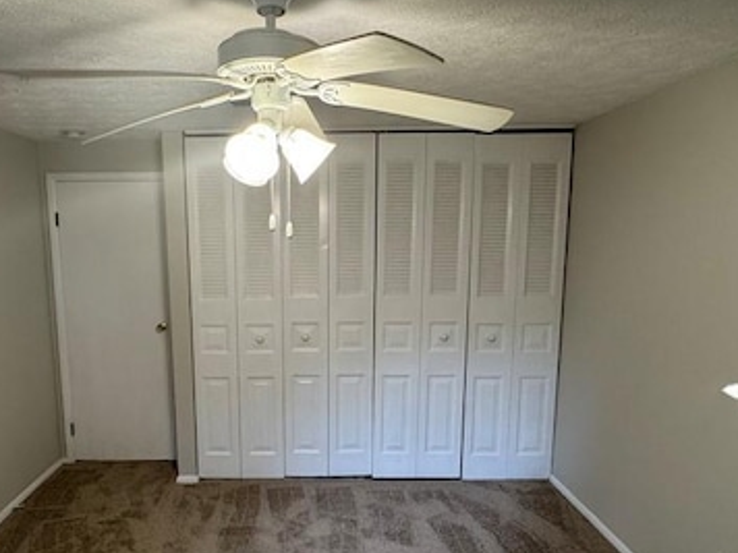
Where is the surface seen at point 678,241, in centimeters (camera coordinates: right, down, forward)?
(123, -13, 250)

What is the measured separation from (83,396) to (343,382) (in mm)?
1726

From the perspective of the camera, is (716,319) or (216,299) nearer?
(716,319)

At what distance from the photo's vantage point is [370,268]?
337 centimetres

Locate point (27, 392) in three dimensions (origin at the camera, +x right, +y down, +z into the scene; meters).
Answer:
(-2.01, 0.68, 3.05)

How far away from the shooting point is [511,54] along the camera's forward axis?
207cm

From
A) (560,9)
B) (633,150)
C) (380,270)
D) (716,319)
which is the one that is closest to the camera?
(560,9)

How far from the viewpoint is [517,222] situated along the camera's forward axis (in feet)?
11.3

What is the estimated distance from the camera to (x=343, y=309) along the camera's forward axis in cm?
338

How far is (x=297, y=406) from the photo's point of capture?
3403 mm

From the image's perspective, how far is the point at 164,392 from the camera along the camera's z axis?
3555mm

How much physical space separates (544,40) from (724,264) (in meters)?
1.05

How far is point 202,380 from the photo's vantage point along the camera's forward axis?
3312 mm

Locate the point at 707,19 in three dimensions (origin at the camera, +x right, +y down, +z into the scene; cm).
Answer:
(94, -72, 182)

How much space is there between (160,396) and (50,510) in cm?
93

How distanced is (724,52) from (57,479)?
389 cm

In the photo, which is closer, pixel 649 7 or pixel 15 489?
pixel 649 7

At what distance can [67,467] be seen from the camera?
11.3ft

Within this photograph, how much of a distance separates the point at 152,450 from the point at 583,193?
3080 millimetres

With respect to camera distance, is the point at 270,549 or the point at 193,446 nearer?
the point at 270,549

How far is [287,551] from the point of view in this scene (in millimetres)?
2647

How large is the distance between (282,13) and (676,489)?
234 centimetres

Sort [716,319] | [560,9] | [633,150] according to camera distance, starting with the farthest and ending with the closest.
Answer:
[633,150]
[716,319]
[560,9]
